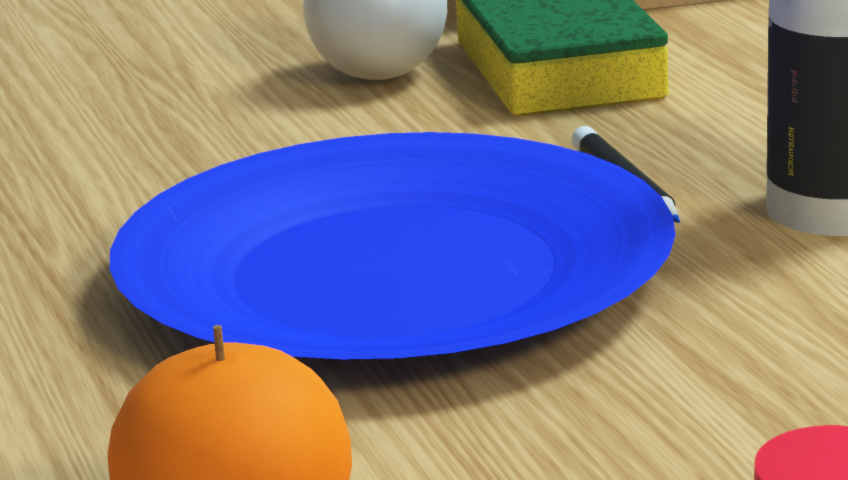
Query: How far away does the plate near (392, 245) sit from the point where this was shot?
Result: ~84.8 cm.
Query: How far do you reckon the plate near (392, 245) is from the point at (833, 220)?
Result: ~16.8 cm.
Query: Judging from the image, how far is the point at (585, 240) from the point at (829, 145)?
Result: ~9.8 cm.
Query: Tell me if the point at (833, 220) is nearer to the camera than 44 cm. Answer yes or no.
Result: No.
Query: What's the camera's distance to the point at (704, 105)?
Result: ~98.3 cm.
